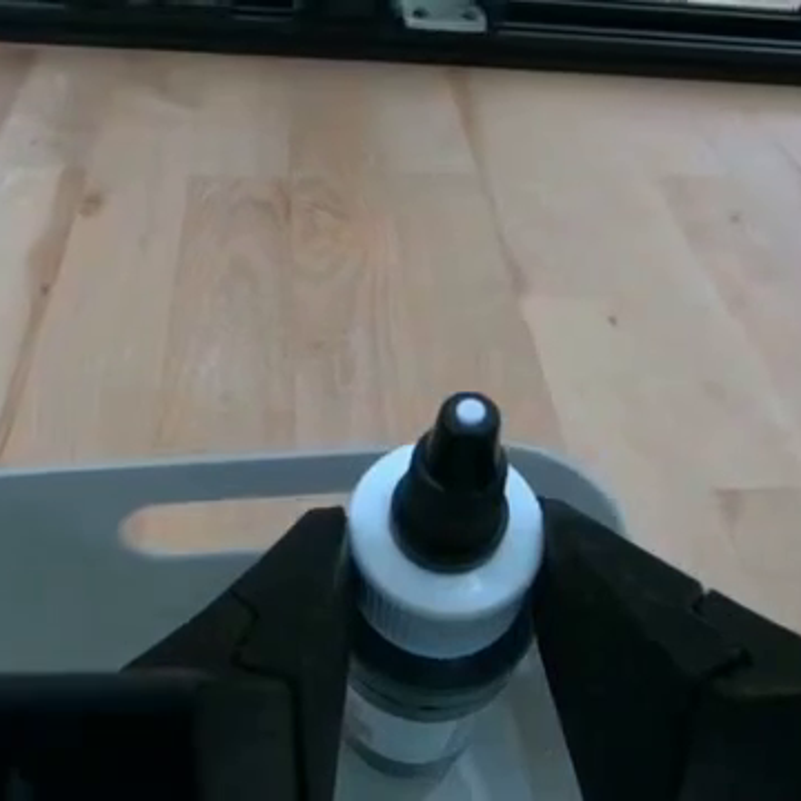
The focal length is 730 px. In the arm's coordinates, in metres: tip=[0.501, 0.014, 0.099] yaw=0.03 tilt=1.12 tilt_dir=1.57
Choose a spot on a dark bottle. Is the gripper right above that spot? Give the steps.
Dark bottle: pixel (439, 581)
Going straight down, the gripper lands at: (381, 754)
Error right in the image: about -0.003 m
Error up in the image: about -0.016 m, ignoring height (the point only appears above the landing spot because of the viewpoint)
Image right, in the arm's axes = (cos(yaw), sin(yaw)) = (cos(0.03), sin(0.03)) = (1.000, 0.030)
Image up, in the arm's axes = (-sin(yaw), cos(yaw)) = (-0.030, 1.000)
Move = error right * image right + error up * image up = -0.003 * (1.000, 0.030) + (-0.016) * (-0.030, 1.000) = (-0.003, -0.016) m
New position = tip + move = (0.501, 0.014) + (-0.003, -0.016) = (0.498, -0.002) m
Length of the move = sqrt((-0.003)^2 + (-0.016)^2) = 0.016 m
Lined up (within 0.02 m)? 0.016 < 0.02, so yes
